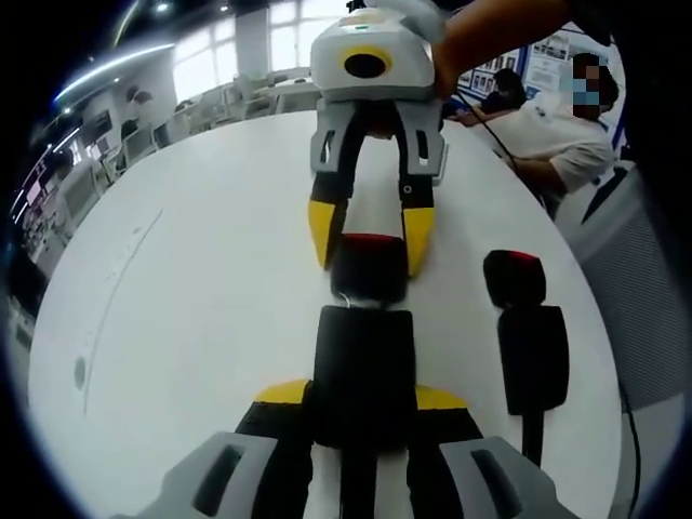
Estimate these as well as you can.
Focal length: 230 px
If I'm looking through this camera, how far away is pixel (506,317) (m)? Looks like 0.136 m.
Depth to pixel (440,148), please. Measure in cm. 13.4 cm from the camera.
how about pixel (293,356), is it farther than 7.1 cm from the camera Yes
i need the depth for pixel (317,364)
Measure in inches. I'd say 4.0 in.
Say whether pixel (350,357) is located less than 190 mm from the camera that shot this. Yes
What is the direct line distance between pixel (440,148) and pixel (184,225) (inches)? Roughly 10.9 in.
